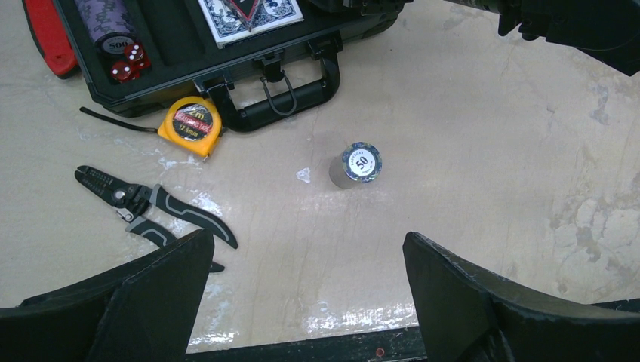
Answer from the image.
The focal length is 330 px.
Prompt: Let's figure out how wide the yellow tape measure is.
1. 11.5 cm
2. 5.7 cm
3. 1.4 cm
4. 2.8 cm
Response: 2. 5.7 cm

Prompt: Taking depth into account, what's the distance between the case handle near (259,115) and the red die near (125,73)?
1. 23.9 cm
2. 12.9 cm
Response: 2. 12.9 cm

